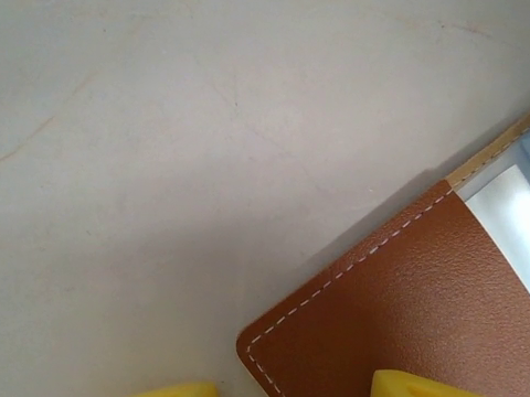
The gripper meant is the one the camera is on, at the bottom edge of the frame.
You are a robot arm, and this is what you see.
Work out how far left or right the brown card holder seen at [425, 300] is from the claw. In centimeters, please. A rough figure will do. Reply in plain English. To line the gripper up with the brown card holder seen at [425, 300], it needs to move 3 cm to the right.
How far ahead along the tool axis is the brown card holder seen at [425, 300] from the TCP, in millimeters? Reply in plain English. The approach depth from the fingertips to the brown card holder seen at [425, 300] is about 9 mm.
